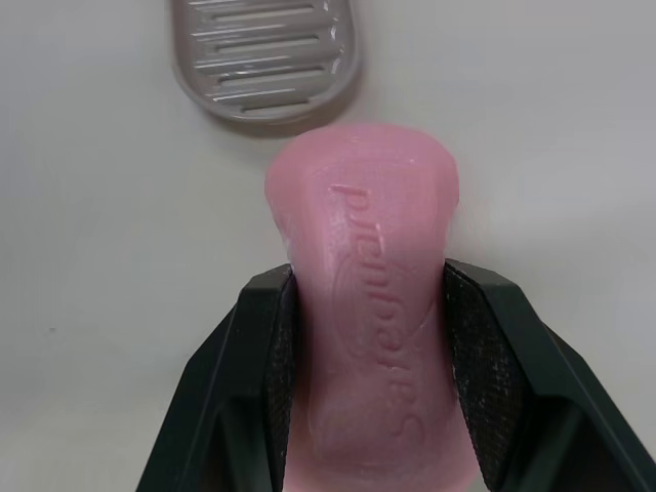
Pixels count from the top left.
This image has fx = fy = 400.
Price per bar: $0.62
distance from camera to point (300, 218) (centimeters)? Digits only. 8.9
I need to know: is the soap @ (360, 236) nearer the camera than point (213, 28) is? yes
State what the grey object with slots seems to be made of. It seems to be made of plastic.
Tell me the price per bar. The price is $0.62 per bar.
How far does point (246, 129) sit from the soap @ (360, 236) (centimeters)? Digits only. 7.5
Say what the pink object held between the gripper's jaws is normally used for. Washing hands or body
Can you tell if point (246, 129) is closer to the camera than point (285, 172)? no
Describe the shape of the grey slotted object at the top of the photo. Rectangular with rounded corners
